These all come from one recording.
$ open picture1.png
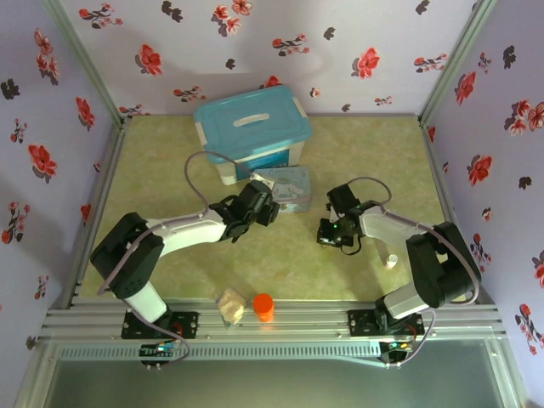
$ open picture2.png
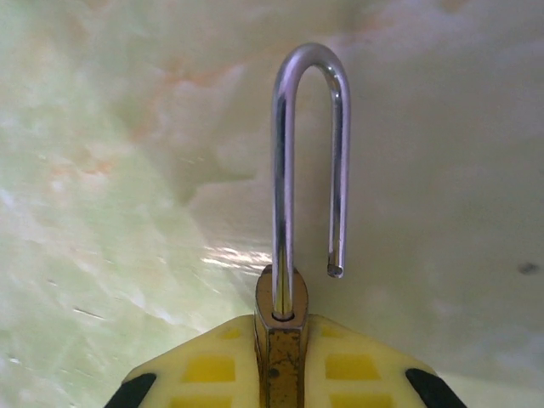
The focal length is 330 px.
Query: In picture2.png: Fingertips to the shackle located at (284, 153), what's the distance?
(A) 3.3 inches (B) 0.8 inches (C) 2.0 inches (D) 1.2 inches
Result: C
